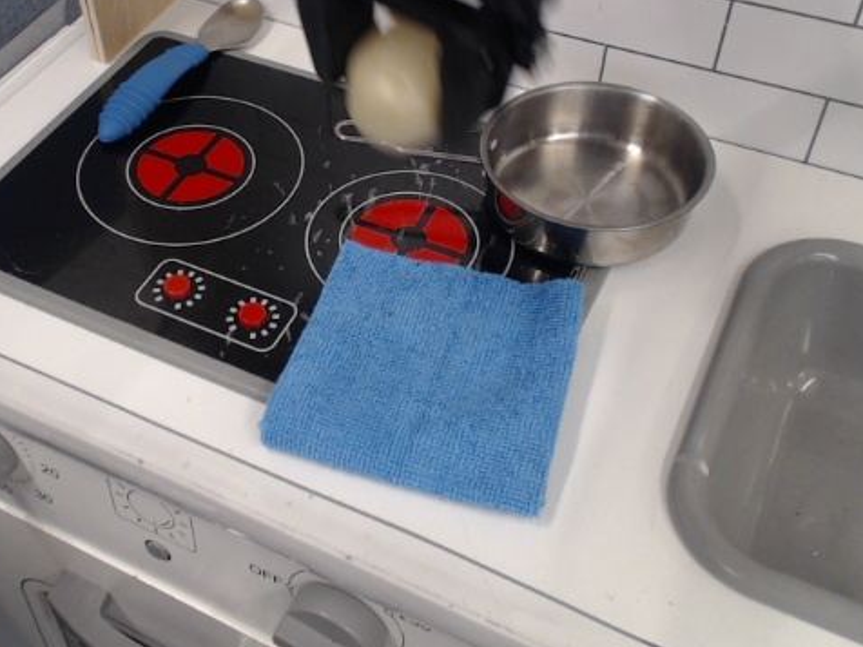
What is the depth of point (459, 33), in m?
0.336
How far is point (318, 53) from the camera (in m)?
0.389
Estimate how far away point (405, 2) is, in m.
0.356
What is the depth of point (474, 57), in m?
0.337
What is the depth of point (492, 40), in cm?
33.8
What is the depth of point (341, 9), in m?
0.384
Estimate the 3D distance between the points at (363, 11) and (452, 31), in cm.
6.2
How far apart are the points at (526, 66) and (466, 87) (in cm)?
2.0
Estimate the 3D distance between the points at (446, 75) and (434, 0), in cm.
2.4
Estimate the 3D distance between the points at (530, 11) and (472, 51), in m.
0.021
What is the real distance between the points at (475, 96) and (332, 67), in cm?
6.4
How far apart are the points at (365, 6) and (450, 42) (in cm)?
6.2
